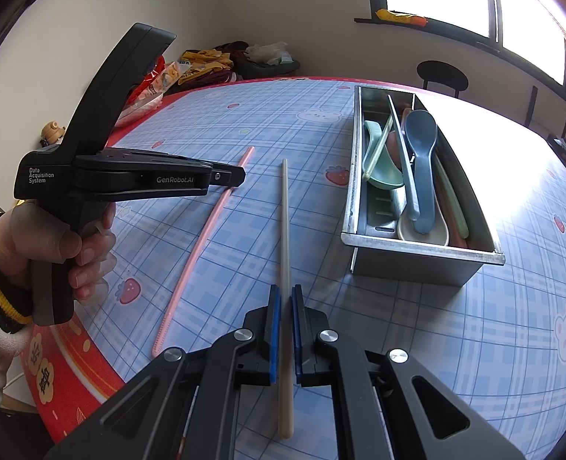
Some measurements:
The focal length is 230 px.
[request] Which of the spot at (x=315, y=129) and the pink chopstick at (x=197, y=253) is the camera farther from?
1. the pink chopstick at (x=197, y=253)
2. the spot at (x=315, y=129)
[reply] 2.
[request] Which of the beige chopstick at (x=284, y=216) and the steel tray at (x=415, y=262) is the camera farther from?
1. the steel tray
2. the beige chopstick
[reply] 2.
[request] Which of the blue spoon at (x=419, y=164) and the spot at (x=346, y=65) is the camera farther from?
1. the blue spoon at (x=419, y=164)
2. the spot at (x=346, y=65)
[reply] 2.
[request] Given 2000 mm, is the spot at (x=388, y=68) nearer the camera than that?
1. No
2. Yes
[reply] 2.
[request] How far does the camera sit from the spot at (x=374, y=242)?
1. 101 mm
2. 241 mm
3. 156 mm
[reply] 1.
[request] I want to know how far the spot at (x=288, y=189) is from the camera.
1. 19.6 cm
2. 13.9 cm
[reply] 1.
